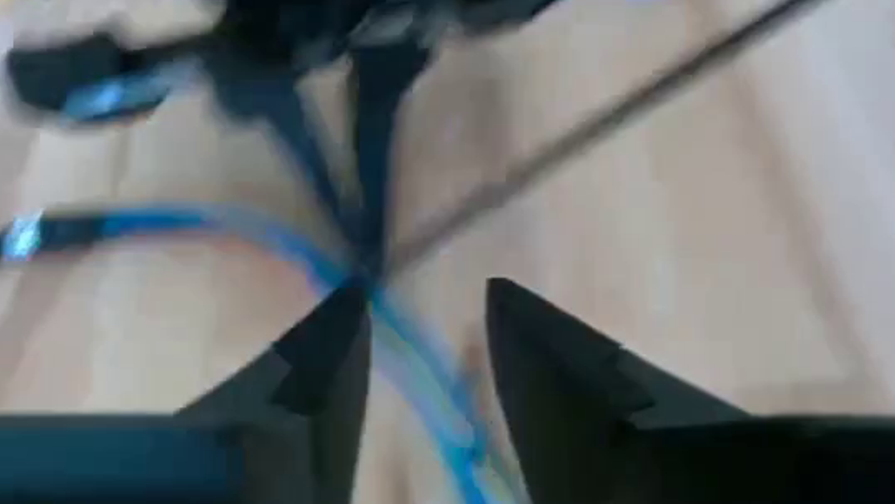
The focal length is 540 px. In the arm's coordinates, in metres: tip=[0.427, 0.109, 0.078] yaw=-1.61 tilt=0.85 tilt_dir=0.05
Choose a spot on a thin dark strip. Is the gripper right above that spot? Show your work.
Thin dark strip: at (686, 67)
Where the gripper would land: (437, 384)
Offset right in the picture: about 0.118 m
Offset up in the picture: about 0.137 m
Picture right, in the arm's axes = (cos(yaw), sin(yaw)) = (cos(-1.61), sin(-1.61)) = (-0.039, -0.999)
Picture up, in the arm's axes = (-sin(yaw), cos(yaw)) = (0.999, -0.039)
Move = offset right * picture right + offset up * picture up = 0.118 * (-0.039, -0.999) + 0.137 * (0.999, -0.039) = (0.132, -0.123) m
Target = tip + move = (0.427, 0.109) + (0.132, -0.123) = (0.559, -0.014) m
Distance to move = sqrt(0.132^2 + (-0.123)^2) = 0.180 m
Lined up (within 0.02 m)? 0.180 >= 0.02, so no
